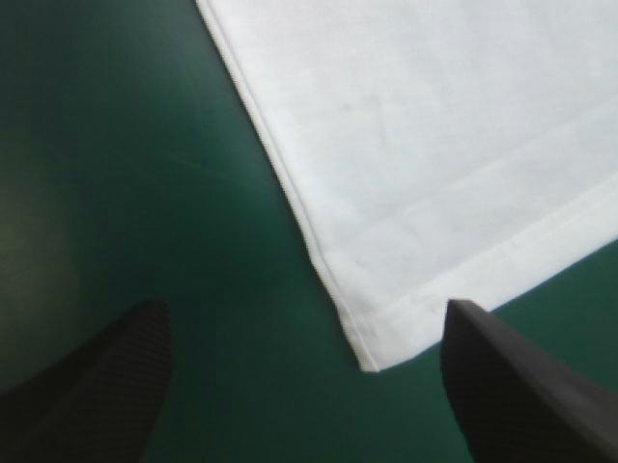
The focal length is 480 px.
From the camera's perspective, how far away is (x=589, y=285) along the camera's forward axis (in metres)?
0.19

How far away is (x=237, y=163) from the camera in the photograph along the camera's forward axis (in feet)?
0.51

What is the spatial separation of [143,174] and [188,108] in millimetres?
25

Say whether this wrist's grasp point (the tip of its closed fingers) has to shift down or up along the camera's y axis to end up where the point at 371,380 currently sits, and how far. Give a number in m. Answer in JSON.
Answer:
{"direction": "down", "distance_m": 0.034}

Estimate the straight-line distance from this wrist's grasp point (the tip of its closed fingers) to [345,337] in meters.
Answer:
0.06

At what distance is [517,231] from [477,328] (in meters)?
0.10

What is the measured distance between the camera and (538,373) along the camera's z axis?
82 millimetres

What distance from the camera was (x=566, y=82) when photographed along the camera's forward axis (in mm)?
177

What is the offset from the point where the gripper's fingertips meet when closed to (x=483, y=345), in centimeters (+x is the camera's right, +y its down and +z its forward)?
(3.4, -0.4, -2.4)

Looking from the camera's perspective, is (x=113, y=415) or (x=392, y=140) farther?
(x=392, y=140)

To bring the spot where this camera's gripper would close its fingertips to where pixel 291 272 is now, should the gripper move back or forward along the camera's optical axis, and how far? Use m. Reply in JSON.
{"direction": "forward", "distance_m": 0.047}

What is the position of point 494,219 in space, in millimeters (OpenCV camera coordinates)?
(72, 4, 182)

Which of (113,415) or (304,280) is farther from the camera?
(304,280)

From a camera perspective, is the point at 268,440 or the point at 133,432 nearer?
the point at 133,432

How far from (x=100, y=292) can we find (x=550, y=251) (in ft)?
0.54

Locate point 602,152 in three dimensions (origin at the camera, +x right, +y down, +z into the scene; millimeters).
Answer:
(115, -21, 187)

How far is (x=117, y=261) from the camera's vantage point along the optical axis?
154mm

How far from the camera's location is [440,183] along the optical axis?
17.5 cm

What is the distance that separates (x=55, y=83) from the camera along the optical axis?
141 mm

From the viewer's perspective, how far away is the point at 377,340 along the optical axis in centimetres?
17.9

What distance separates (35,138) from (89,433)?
0.317 ft

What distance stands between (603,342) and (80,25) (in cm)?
22.7

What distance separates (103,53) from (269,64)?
50 mm

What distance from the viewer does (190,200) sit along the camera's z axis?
155 millimetres

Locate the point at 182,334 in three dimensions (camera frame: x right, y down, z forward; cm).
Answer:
(-4.2, 4.3, 16.3)
